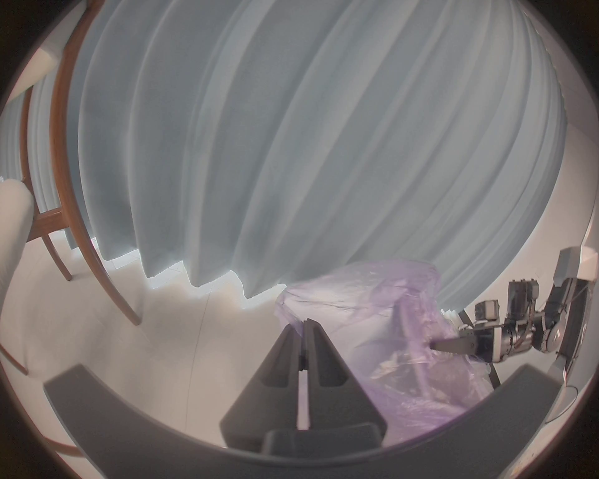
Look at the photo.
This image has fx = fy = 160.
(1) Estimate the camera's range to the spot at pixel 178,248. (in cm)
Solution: The camera is 46.0 cm from the spot at pixel 178,248.
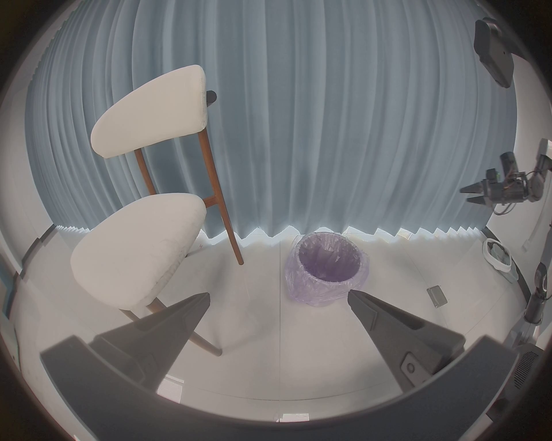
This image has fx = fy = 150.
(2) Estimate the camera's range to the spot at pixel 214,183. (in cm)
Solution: The camera is 44.8 cm from the spot at pixel 214,183.
